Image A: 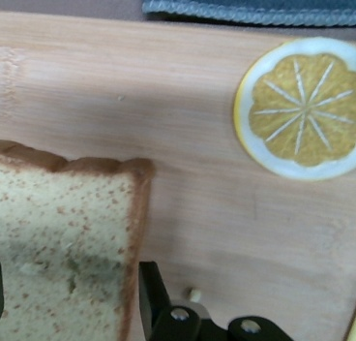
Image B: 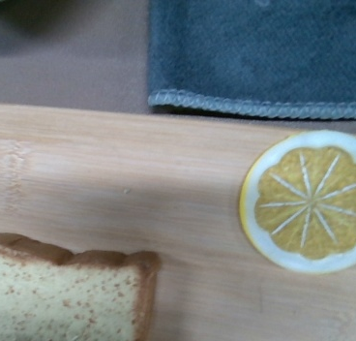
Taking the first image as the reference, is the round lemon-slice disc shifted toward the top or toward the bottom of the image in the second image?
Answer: Toward the bottom
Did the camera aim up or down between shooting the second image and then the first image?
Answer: Down
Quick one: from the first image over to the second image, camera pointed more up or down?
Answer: Up
